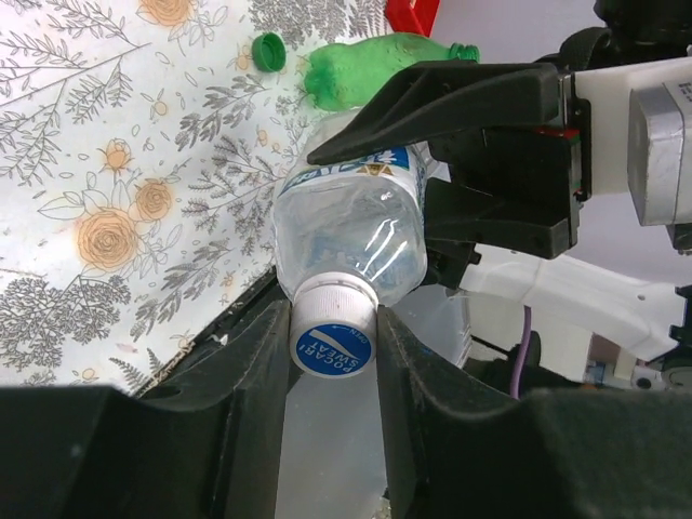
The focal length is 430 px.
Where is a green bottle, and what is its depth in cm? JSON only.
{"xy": [347, 75], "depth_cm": 38.2}
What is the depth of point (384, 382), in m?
0.119
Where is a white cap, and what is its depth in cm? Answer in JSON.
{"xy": [335, 305], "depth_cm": 13.4}
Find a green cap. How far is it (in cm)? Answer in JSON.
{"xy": [267, 48], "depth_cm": 36.1}
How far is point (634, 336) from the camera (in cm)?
38.8
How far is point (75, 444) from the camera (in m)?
0.034
